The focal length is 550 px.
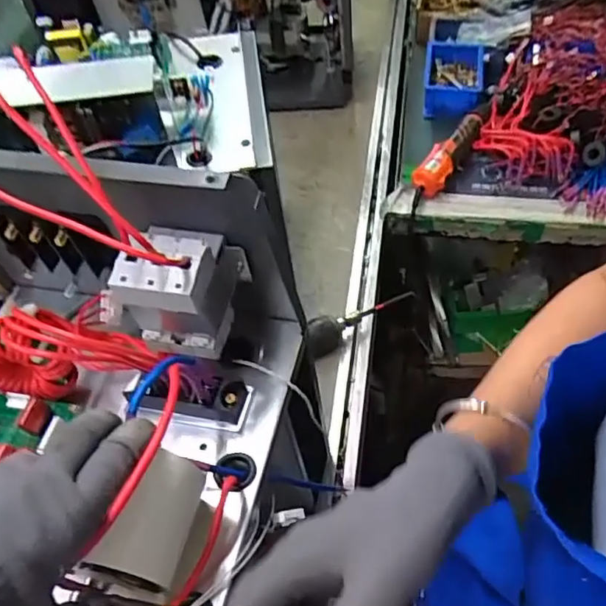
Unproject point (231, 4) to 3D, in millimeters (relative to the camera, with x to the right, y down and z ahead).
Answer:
(-103, -466, 1059)

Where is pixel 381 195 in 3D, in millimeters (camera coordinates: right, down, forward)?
(138, -167, 968)

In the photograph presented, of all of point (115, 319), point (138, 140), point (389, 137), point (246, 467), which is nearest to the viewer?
point (246, 467)

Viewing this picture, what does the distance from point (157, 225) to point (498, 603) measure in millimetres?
373

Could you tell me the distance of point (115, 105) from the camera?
591 mm

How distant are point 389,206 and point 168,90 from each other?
0.38m

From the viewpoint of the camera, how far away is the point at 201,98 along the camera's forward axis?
2.117ft

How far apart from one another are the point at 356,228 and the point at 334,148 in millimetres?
193

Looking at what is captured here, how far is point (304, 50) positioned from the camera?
3.723ft

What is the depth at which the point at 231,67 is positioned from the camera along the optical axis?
0.74 metres

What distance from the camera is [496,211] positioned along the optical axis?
86.5 centimetres

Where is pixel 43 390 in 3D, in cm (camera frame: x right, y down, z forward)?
(-18.3, 6.8, 41.7)

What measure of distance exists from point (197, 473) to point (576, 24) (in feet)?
3.36

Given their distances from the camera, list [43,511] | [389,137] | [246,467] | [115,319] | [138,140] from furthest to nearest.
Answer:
[389,137], [138,140], [115,319], [246,467], [43,511]

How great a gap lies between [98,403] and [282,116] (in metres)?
0.77

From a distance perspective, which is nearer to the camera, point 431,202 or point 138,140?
point 138,140

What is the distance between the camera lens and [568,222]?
84.1cm

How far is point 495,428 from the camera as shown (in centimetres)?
29.0

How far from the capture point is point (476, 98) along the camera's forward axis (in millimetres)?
986

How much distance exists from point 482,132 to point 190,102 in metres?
0.49

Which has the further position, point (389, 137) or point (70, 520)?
point (389, 137)

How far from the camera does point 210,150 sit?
624 mm

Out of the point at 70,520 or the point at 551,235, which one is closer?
the point at 70,520
